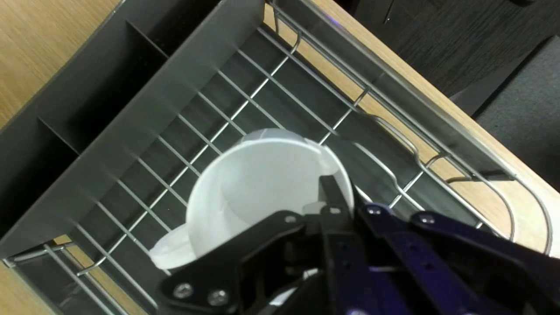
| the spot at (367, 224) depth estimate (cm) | 12 |
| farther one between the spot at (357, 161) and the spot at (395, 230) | spot at (357, 161) |
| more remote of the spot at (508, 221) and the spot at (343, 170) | spot at (508, 221) |
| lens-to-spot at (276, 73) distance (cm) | 33 |
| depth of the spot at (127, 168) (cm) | 33 |
